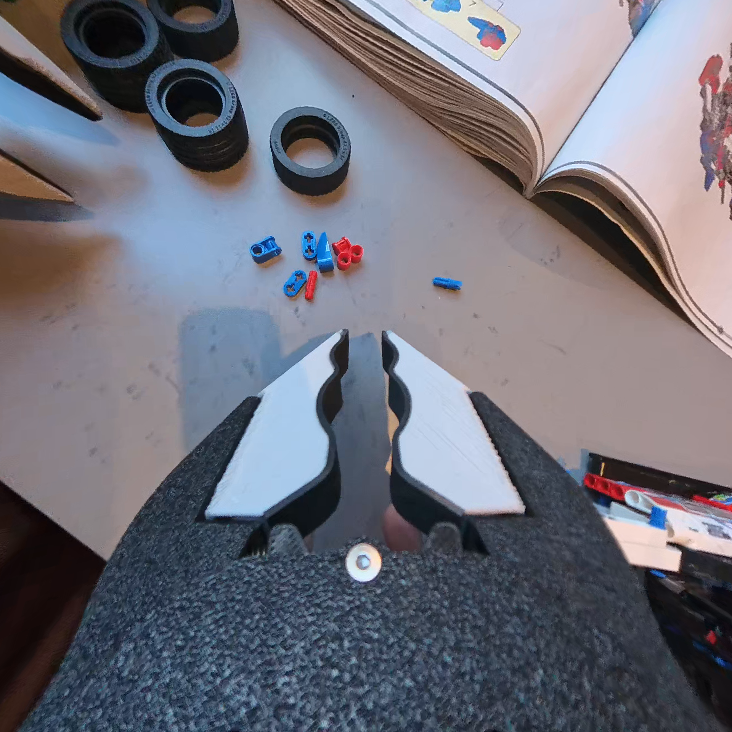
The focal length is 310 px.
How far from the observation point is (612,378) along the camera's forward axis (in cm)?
19.1

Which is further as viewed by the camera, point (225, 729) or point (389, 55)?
point (389, 55)

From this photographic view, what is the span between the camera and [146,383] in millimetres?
152

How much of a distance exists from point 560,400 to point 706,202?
15.8 centimetres

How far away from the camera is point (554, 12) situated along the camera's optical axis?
17.1 cm

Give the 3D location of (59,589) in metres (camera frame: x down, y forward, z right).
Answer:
(0.113, 0.155, -0.155)

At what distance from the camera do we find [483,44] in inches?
6.44

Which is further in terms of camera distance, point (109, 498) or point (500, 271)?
point (500, 271)

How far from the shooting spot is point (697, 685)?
0.353 ft

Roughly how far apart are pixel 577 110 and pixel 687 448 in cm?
21.8

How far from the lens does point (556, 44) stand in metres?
0.170

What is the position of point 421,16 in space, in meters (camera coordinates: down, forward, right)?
(-0.186, 0.164, 0.029)

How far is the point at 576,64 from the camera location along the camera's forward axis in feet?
0.574

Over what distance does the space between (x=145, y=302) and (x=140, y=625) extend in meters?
0.151

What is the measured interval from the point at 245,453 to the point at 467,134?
214 millimetres

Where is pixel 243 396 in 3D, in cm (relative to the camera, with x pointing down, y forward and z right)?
(1.6, 15.8, -6.3)

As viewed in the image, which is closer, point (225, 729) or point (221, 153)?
point (225, 729)

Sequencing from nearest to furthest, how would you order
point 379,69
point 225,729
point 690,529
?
point 225,729
point 690,529
point 379,69

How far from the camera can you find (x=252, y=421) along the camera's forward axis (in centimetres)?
8.5

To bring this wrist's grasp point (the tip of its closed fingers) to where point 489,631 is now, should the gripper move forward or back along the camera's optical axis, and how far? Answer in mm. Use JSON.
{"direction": "back", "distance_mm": 109}

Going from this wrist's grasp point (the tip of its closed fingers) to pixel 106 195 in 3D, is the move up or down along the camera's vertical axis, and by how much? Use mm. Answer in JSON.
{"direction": "up", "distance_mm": 74}

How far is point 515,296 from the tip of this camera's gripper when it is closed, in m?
0.102

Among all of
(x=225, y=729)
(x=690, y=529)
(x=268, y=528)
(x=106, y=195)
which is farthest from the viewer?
(x=106, y=195)

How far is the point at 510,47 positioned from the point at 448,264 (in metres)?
0.115

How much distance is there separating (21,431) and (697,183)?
15.24 inches

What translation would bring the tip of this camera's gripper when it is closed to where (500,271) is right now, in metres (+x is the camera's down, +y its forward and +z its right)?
(-0.044, 0.035, 0.083)

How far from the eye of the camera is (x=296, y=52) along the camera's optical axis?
0.601 ft
